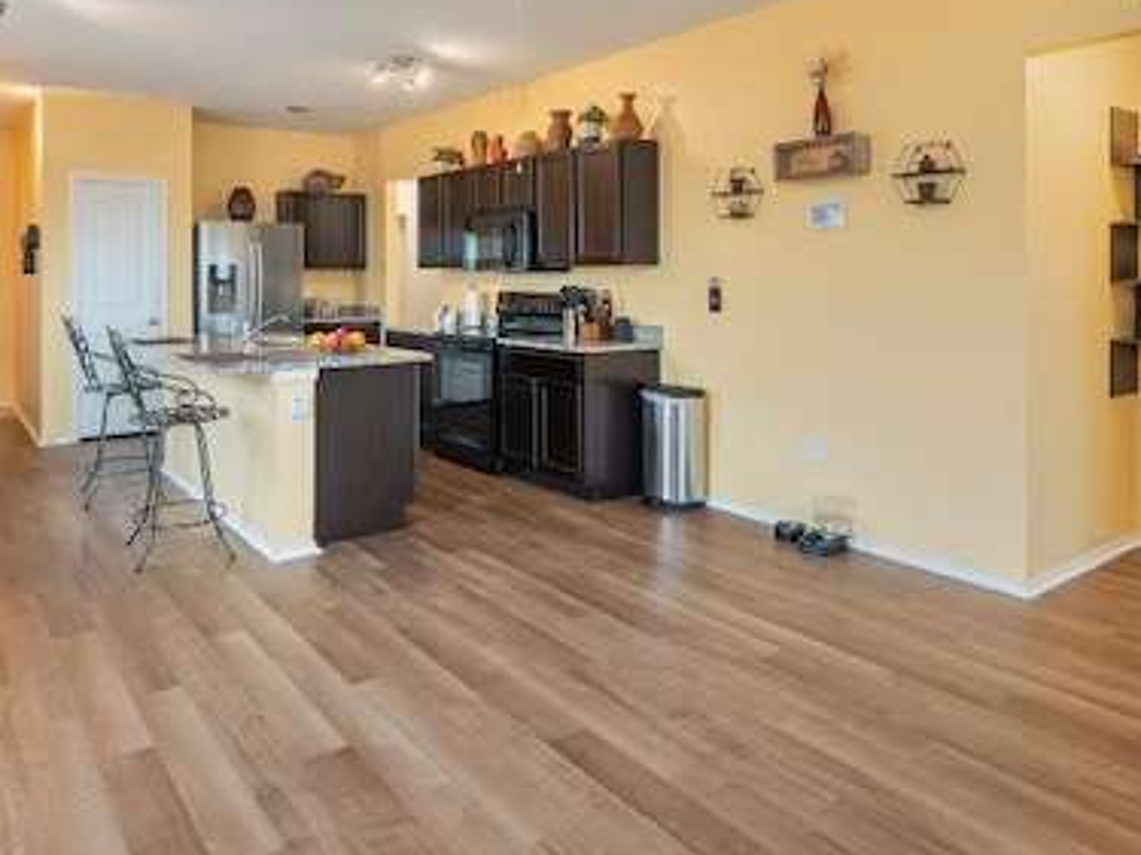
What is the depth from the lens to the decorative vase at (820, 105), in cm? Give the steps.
Opposite edges: (822, 74), (822, 136)
Actual size across the view ≈ 29.9 cm
Apparent size = 136 − 74 = 62 px
Focal length ≈ 880 px
Distance = focal length × actual size / apparent size = 880 × 29.9 / 62 = 424.4 cm
